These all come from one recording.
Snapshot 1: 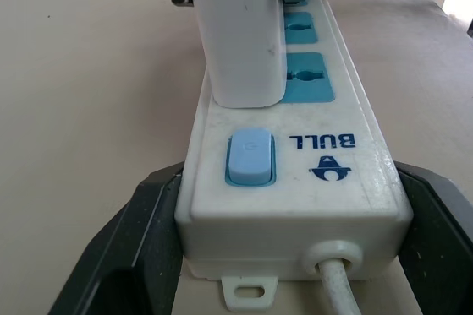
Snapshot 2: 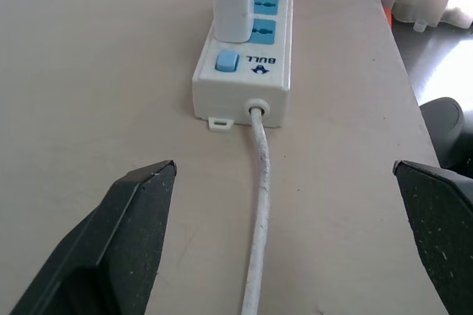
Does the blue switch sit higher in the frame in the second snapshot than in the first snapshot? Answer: yes
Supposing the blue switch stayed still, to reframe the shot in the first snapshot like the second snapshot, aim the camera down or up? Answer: down
